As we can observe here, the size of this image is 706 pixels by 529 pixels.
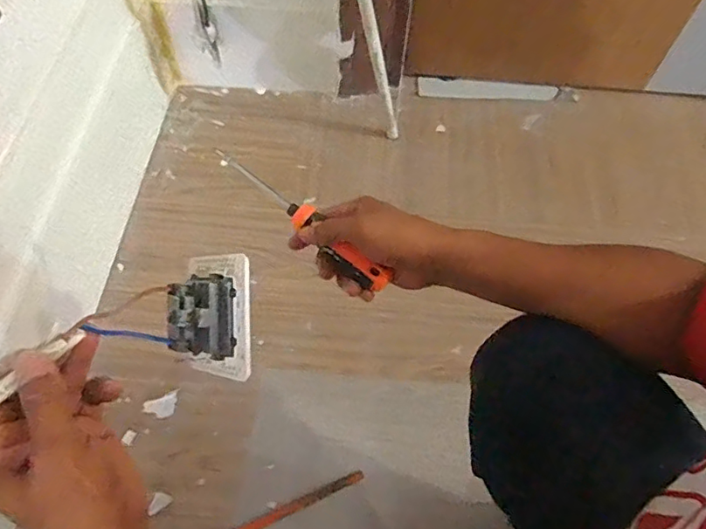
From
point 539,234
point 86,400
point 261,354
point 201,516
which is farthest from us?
point 539,234

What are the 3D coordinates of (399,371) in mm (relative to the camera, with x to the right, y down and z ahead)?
(69, 159, 813)

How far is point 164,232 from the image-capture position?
3.057 feet

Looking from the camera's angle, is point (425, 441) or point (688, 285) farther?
point (425, 441)

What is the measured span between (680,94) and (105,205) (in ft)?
3.624

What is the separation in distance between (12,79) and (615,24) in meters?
1.017

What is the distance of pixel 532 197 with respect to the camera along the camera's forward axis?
0.992 m

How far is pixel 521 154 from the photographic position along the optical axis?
1.036 meters

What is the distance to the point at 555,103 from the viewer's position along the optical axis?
1091 mm

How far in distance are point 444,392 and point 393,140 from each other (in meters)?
0.486

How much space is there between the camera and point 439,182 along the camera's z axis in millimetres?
1003

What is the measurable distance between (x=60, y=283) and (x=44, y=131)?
0.204 meters

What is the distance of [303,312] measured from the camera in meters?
0.854

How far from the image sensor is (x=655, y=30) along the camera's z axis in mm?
1052

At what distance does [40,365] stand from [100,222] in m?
0.602

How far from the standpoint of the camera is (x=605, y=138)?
105.8 centimetres

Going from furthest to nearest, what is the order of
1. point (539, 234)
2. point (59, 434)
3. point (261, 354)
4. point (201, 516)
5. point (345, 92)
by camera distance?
point (345, 92) > point (539, 234) > point (261, 354) > point (201, 516) > point (59, 434)

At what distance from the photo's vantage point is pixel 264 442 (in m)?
0.766

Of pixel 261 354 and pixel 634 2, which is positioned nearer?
pixel 261 354

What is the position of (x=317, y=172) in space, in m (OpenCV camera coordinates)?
(-0.065, -0.168, 1.001)

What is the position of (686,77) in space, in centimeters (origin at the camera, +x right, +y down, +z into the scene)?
(66.1, -37.1, 108.7)

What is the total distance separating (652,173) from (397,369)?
629 millimetres
